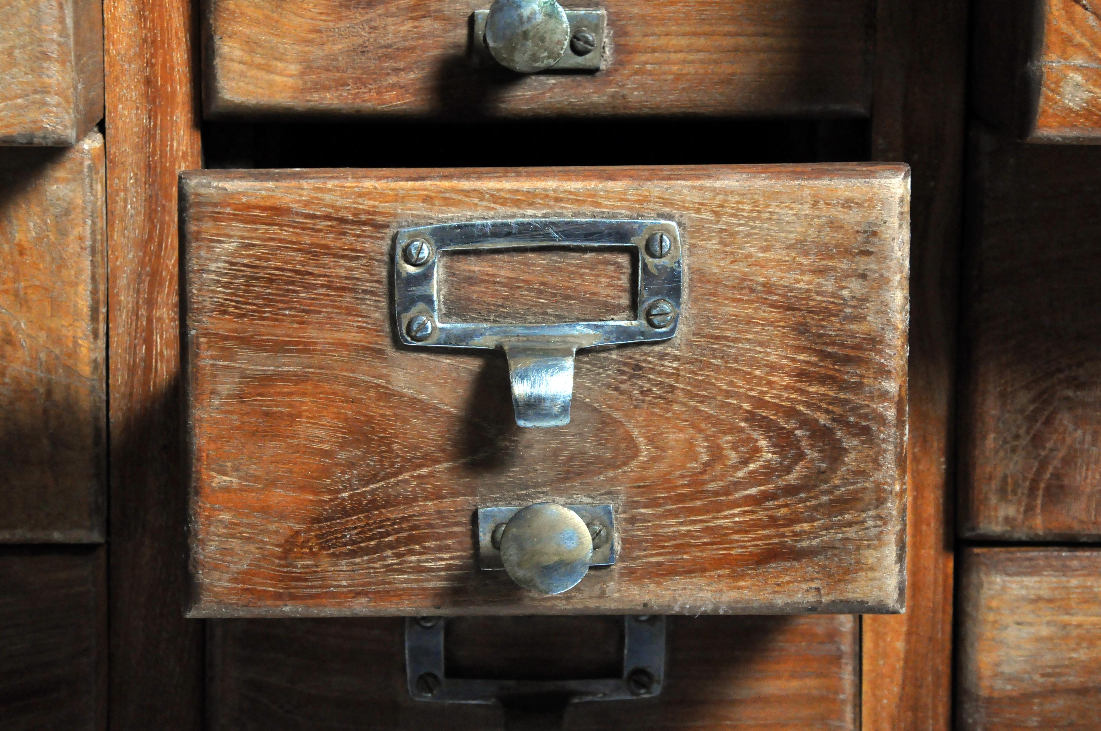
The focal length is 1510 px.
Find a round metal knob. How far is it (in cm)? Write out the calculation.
Location: (546, 548)
Opposite edges: (504, 526), (588, 569)
Size in the image = sqrt((588 - 504)**2 + (569 - 526)**2) = 94 px
Physical size ~ 2.1 cm
Depth = focal length * physical size / size in the image = 1510 * 2.1 / 94 = 33.7 cm
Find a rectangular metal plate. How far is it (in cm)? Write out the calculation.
Location: (505, 513)
Opposite edges: (478, 535), (614, 531)
Size in the image = sqrt((614 - 478)**2 + (535 - 531)**2) = 136 px
Physical size ~ 3.2 cm
Depth = focal length * physical size / size in the image = 1510 * 3.2 / 136 = 35.5 cm
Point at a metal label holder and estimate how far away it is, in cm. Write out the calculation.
Location: (537, 340)
Opposite edges: (394, 305), (678, 296)
Size in the image = sqrt((678 - 394)**2 + (305 - 296)**2) = 284 px
Physical size ~ 6.5 cm
Depth = focal length * physical size / size in the image = 1510 * 6.5 / 284 = 34.6 cm
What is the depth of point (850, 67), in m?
0.394
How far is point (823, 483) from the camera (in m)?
0.351
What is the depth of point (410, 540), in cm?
35.3
